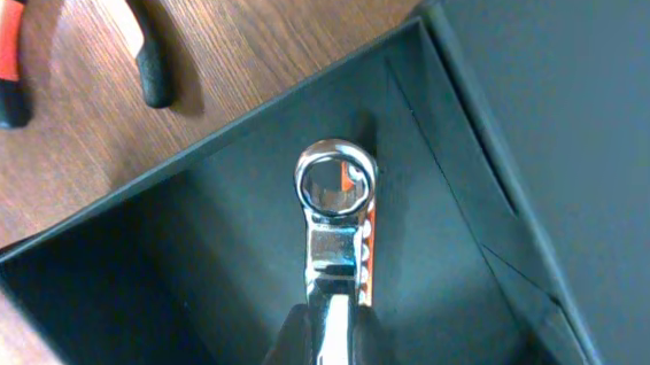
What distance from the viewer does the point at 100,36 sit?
20.0 cm

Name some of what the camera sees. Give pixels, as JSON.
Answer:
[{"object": "chrome wrench", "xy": [335, 195]}]

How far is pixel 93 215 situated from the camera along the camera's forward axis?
0.463 feet

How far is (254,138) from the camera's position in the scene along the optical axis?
204 mm

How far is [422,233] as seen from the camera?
21.2cm

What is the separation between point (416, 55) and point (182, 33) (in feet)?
0.416

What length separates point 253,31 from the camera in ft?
0.647

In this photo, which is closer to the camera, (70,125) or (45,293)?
(45,293)

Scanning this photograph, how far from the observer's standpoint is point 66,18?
19.9cm

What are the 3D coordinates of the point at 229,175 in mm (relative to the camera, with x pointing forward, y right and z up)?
(208, -53, 4)

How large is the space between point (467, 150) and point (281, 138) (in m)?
0.099

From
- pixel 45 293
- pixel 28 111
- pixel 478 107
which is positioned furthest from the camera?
pixel 28 111

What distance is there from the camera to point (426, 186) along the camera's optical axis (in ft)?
0.679

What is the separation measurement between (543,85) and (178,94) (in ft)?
0.570

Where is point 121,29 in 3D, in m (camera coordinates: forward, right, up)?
(0.185, -0.100, 0.075)

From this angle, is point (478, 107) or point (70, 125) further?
point (70, 125)

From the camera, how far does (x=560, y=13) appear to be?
13.3 cm

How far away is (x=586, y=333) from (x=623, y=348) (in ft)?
0.057
